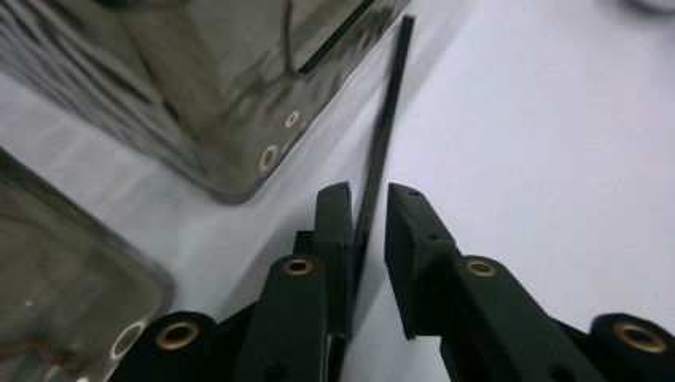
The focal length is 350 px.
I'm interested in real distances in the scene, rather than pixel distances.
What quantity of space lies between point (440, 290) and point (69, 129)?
14.5cm

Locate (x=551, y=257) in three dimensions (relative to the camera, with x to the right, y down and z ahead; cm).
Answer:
(7.5, 2.3, 12.0)

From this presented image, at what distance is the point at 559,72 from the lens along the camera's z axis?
0.16 metres

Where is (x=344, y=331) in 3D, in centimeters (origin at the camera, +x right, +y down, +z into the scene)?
(0.2, 3.2, 7.8)

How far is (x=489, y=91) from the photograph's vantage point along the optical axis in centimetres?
15.4

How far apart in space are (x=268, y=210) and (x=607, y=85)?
6.55 inches

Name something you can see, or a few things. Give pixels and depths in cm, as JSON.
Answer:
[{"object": "chopstick", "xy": [390, 102], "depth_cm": 14.5}]

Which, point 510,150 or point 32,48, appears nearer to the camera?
point 32,48

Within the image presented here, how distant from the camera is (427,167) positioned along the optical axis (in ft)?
0.44

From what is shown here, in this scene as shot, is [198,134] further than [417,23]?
No

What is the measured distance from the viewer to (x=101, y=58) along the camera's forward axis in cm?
7.6

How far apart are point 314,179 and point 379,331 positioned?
0.06 m

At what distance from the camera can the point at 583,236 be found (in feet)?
0.41

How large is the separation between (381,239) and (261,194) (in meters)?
0.04

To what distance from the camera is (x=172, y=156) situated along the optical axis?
0.11m

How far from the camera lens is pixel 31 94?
0.14 metres

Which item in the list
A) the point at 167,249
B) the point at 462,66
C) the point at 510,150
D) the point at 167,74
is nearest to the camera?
the point at 167,74

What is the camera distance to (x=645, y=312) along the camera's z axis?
114 mm
